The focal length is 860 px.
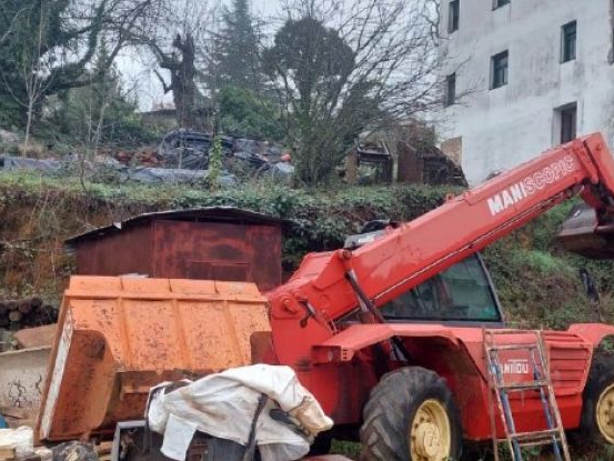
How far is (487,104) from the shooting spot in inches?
1135

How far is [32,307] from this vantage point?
40.8 ft

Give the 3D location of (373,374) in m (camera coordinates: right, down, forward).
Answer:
(0.56, 1.22, 7.27)

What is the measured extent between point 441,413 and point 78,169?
12.7 metres

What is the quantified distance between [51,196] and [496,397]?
11.0 metres

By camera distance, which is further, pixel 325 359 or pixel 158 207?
pixel 158 207

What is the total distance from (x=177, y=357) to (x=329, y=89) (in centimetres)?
1296

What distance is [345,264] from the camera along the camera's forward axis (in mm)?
7255

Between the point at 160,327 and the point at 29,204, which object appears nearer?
the point at 160,327

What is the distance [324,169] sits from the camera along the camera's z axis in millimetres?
18685

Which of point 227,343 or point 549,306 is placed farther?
point 549,306

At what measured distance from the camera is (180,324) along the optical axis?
20.2ft

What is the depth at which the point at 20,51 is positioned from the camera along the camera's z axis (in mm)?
23427

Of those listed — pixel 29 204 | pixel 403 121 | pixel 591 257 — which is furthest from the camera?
pixel 403 121

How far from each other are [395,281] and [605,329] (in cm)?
238

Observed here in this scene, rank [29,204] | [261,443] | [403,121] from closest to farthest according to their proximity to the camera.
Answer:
[261,443], [29,204], [403,121]

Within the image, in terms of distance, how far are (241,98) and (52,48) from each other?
5.68 metres

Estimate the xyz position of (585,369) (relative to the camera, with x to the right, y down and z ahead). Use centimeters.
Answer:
(257, 128, 787)

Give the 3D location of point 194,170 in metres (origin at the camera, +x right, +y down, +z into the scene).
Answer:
(-2.63, -1.41, 20.39)

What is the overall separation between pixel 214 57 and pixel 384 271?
20.8 meters

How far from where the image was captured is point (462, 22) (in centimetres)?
3085

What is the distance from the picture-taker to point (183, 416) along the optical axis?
476cm

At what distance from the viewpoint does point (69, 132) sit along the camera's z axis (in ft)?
78.7
